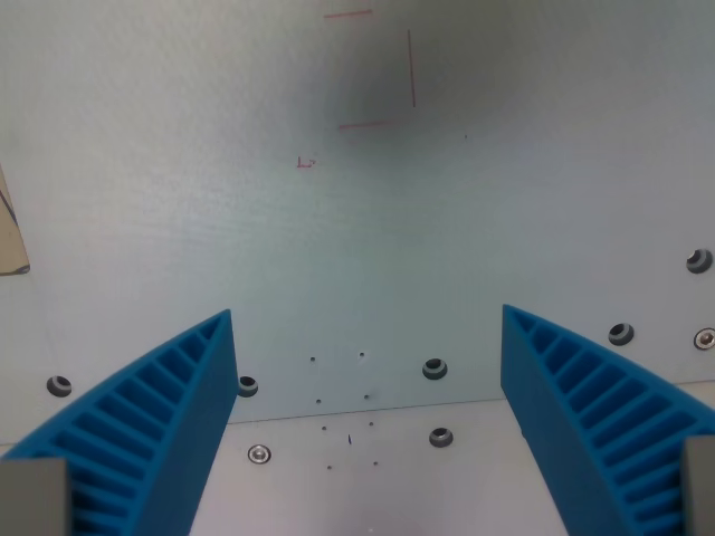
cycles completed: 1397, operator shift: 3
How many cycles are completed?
1397 cycles
Find the distance between pixel (468, 217) and the pale grey counter @ (358, 246).
7.7 cm
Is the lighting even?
No, the surface is darker near the top centre and brighter elsewhere.
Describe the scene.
Two blue ribbed gripper fingers reach in from the lower corners over a mostly bare, pale surface. The surface has several holes, a seam near the bottom and a few red marks near the top. Part of a flat tan object shows at the left edge.
